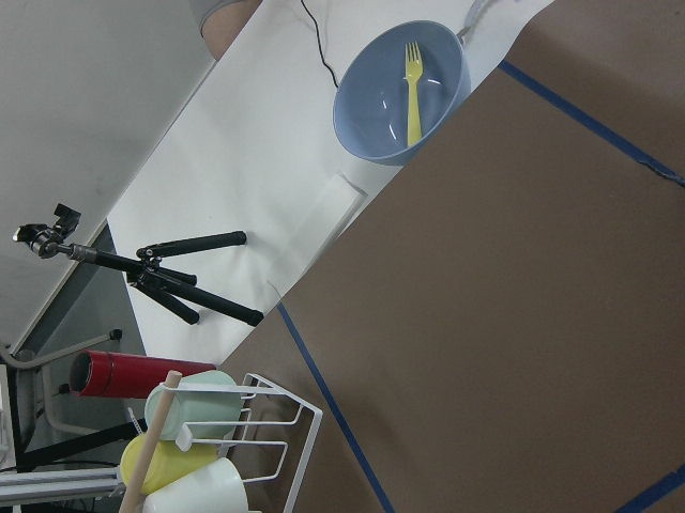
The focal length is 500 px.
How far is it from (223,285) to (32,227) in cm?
33.0

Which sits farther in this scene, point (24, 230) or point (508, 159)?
point (24, 230)

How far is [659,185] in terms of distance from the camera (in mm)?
426

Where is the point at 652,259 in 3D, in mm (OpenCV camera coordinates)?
(259, 0, 416)

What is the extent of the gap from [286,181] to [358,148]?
0.763 ft

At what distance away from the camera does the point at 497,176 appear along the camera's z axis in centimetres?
51.9

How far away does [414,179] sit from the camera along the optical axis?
579mm

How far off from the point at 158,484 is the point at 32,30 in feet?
6.727

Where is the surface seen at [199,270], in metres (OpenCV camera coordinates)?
(-0.274, 0.022, 0.951)

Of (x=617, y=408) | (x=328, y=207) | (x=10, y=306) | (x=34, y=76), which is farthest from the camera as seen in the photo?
(x=10, y=306)

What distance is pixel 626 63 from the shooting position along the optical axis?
46.8 cm

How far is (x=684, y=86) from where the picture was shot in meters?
0.433

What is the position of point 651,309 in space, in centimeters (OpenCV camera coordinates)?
(25.3, 4.1, 40.7)

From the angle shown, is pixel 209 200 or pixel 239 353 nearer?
pixel 239 353

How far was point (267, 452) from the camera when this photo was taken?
0.607 m

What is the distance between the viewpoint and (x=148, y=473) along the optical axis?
0.488 m

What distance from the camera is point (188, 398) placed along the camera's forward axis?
0.500 m

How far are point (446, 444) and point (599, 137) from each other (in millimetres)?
326

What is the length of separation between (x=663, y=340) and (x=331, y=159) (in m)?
0.550

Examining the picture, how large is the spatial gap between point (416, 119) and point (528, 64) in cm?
18.3

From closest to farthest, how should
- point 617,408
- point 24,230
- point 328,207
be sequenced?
point 617,408 < point 24,230 < point 328,207

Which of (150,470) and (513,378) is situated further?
(150,470)

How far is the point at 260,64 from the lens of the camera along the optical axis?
1.005 meters
